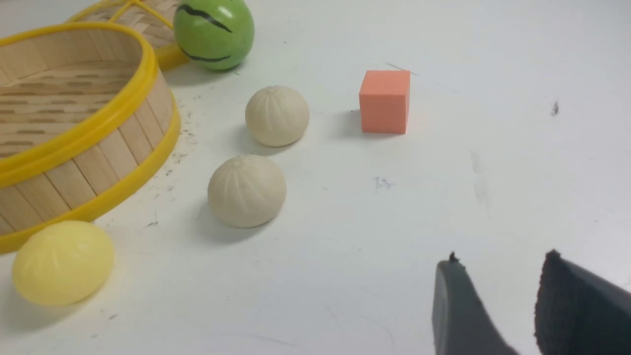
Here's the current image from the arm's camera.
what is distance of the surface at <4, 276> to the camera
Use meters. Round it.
0.29 m
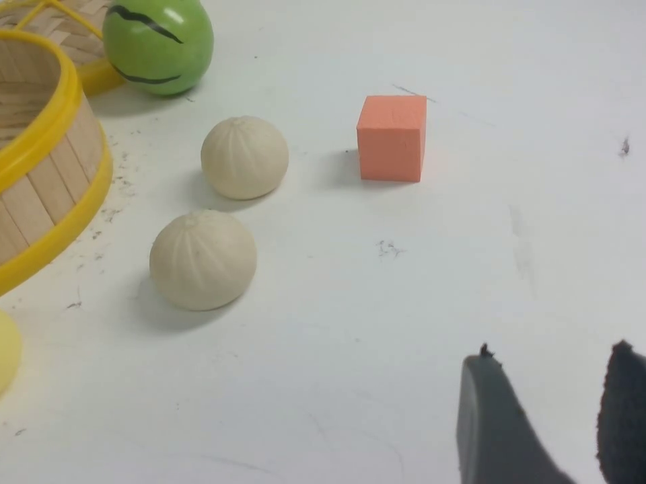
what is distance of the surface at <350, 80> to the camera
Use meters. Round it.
0.44 m
